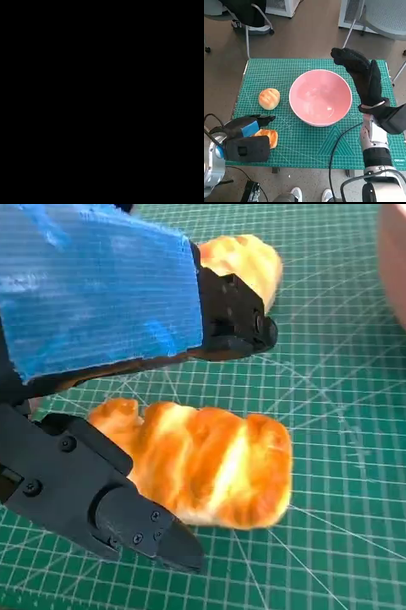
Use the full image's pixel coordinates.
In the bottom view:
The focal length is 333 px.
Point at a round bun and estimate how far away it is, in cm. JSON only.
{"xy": [242, 263], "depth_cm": 21.7}
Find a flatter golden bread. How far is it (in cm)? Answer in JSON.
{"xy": [203, 462], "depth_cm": 14.7}
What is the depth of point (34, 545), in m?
0.181
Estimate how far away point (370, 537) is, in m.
0.162
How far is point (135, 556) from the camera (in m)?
0.171
